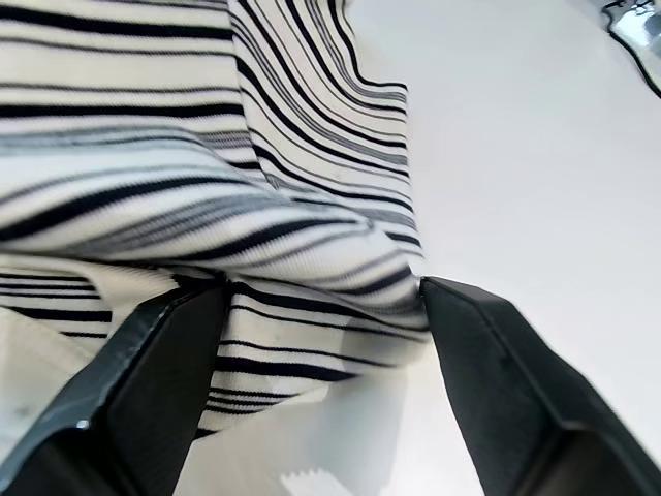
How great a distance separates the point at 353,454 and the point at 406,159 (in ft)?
0.44

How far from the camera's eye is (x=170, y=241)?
2.92 inches

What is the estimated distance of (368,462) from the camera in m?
0.10

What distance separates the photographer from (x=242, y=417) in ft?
0.31

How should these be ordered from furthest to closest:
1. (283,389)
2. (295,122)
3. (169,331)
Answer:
(295,122)
(283,389)
(169,331)

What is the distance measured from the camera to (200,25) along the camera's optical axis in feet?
0.34

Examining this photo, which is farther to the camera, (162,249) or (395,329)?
(395,329)

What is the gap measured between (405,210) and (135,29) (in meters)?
0.12

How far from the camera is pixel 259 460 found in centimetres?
9.1

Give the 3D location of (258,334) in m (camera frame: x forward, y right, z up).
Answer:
(0.097, -0.022, -0.021)

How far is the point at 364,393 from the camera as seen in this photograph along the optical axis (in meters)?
0.10

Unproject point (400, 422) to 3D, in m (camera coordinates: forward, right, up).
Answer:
(0.106, 0.024, -0.053)

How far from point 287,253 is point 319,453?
0.06 meters

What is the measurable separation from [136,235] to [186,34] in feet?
0.24

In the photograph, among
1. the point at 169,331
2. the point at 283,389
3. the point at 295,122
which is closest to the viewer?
the point at 169,331

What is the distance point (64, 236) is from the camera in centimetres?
6.8

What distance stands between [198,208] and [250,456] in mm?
71

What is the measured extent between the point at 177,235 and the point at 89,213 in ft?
0.06

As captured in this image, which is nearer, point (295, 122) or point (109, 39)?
point (109, 39)

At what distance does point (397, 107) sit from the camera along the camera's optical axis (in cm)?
17.6

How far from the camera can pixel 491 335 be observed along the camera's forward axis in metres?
0.06

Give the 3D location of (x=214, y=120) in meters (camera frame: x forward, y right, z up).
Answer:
(0.106, -0.039, 0.049)

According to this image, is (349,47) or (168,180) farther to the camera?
(349,47)
